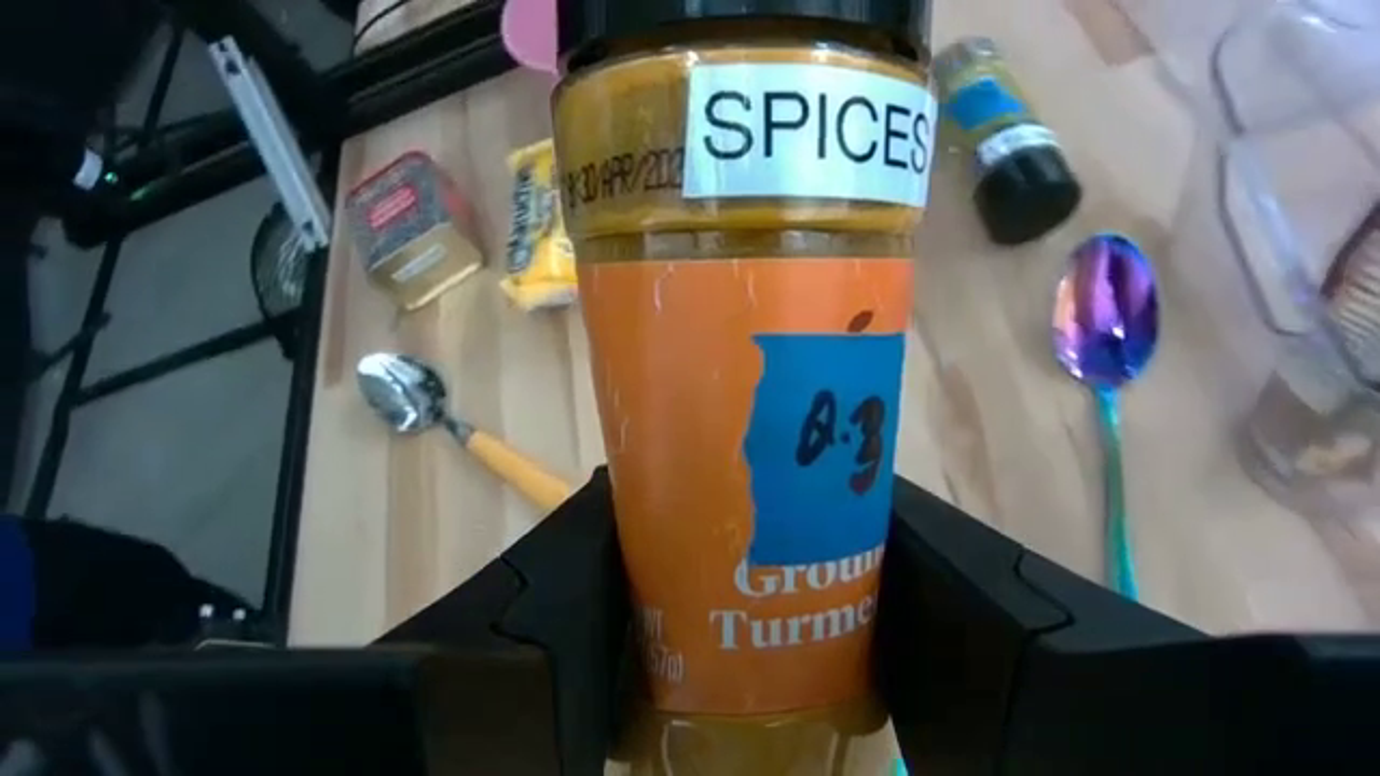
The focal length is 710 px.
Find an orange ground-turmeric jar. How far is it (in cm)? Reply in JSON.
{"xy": [742, 324], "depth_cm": 7.0}
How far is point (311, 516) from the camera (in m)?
0.422
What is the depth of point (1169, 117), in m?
0.354
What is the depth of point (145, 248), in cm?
219.4
